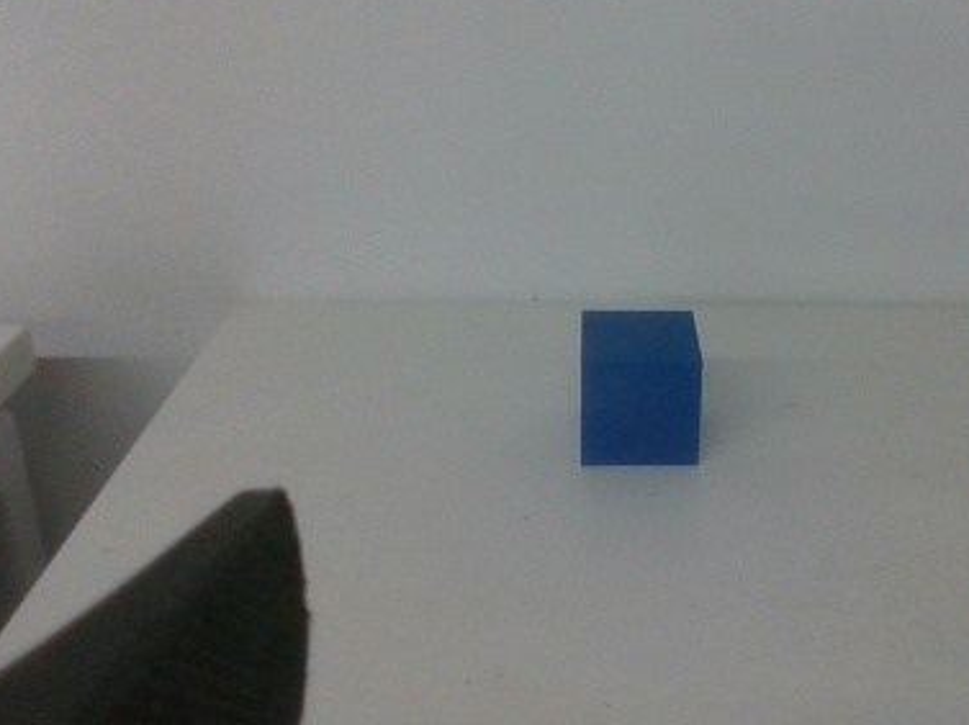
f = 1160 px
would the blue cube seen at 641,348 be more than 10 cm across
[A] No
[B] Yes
[A] No
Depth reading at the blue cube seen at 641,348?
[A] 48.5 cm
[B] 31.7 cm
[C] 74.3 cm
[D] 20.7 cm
[A] 48.5 cm
